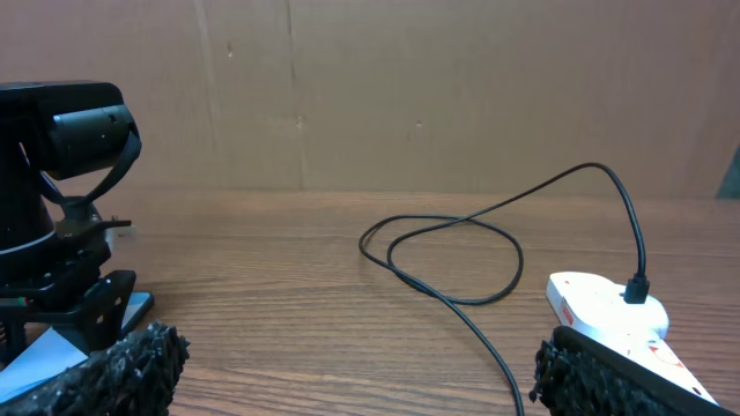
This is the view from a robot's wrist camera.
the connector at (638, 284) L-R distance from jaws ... 20.5 cm to the right
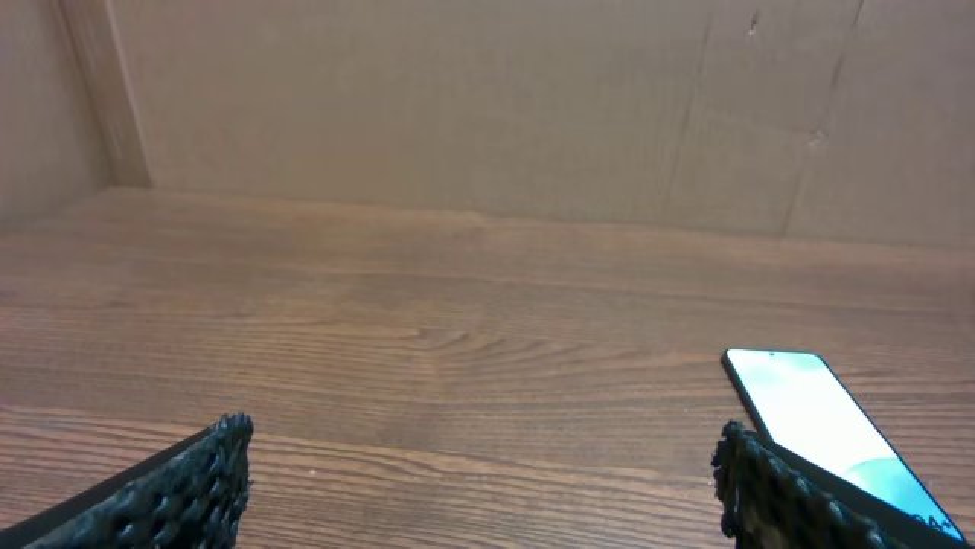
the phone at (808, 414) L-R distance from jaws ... 21.5 cm to the right
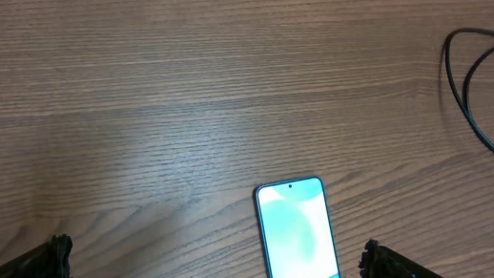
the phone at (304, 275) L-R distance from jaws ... 8.5 cm to the right
